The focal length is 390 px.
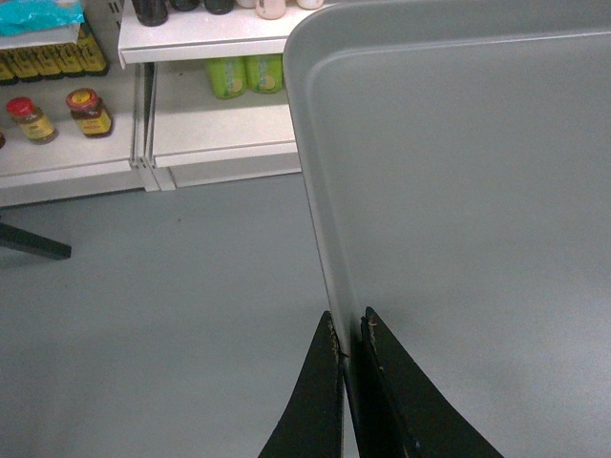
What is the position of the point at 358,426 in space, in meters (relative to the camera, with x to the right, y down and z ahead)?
(0.011, 0.043, 0.085)

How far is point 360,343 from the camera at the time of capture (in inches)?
3.49

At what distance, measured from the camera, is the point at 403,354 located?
79 millimetres

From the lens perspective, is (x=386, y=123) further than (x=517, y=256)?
Yes

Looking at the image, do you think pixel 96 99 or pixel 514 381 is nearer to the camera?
pixel 514 381

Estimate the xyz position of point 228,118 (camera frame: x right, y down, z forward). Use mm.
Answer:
(-226, -320, 1062)

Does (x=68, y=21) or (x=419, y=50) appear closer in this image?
(x=419, y=50)

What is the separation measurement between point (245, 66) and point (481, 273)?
1.066 meters

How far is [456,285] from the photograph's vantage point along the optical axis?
0.108m

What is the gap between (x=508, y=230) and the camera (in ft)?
0.383

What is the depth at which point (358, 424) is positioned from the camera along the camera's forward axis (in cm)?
8.5

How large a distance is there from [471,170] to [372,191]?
1.36 inches

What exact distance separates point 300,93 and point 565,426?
12.8 centimetres

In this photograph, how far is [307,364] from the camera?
7.6 centimetres

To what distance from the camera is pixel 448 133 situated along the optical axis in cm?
13.7

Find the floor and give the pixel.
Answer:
[163, 315]

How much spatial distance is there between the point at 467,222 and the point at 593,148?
0.196 ft

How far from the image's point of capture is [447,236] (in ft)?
0.381
